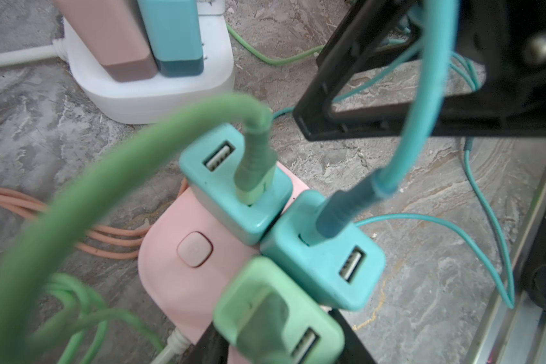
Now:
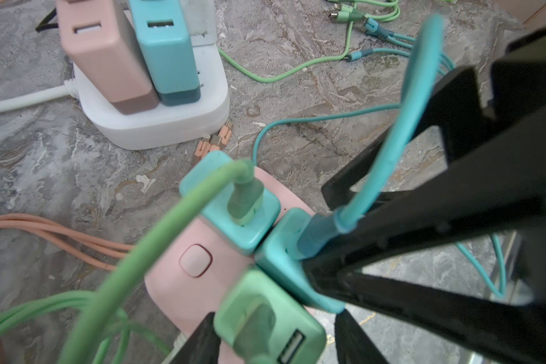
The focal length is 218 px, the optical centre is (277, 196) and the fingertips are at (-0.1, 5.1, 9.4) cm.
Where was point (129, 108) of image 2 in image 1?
[124, 75]
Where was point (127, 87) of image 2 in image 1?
[122, 48]
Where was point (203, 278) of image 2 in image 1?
[202, 268]
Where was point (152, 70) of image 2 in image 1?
[151, 32]
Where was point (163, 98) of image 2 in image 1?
[162, 67]
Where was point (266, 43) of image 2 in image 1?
[276, 23]
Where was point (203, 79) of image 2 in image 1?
[207, 51]
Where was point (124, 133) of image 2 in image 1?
[117, 103]
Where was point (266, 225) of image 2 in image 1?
[275, 210]
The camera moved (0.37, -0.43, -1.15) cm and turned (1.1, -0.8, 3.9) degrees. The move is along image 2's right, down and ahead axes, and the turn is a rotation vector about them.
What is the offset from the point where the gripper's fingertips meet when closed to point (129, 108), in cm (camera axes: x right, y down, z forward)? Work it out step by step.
In image 1: (124, 75)
Lens distortion: small
Corrected for the turn = (124, 75) rotated by (-1.1, 0.8, -3.9) degrees = (122, 92)
Shift in y = 92 - 108 = -16 px
Pixels from centre = 92 - 196 = -104 px
Depth = (focal length * move down - pixels from centre * move ahead) / shift = (218 * (-0.43) - (-104) * (-1.15)) / (-16) = (-93.74 - 119.6) / (-16) = -213.34 / (-16) = 13.3 cm
Right of the camera ≈ -9.0 cm
Down from the camera ≈ -5.1 cm
Offset = (right, down, depth) - fingertips = (-9.0, -5.1, 13.3) - (-0.1, 5.1, 9.4) = (-8.9, -10.2, 3.9) cm
Between the fingers? no
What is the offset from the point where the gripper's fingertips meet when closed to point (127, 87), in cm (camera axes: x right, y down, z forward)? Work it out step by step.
In image 1: (122, 48)
Lens distortion: small
Corrected for the turn = (122, 48) rotated by (-1.1, 0.8, -3.9) degrees = (119, 66)
Shift in y = 66 - 87 = -21 px
Pixels from centre = 66 - 196 = -130 px
Depth = (focal length * move down - pixels from centre * move ahead) / shift = (218 * (-0.43) - (-130) * (-1.15)) / (-21) = (-93.74 - 149.5) / (-21) = -243.24 / (-21) = 11.6 cm
Right of the camera ≈ -8.0 cm
Down from the camera ≈ -5.4 cm
Offset = (right, down, depth) - fingertips = (-8.0, -5.4, 11.6) - (-0.1, 5.1, 9.4) = (-7.9, -10.5, 2.2) cm
Between the fingers? no
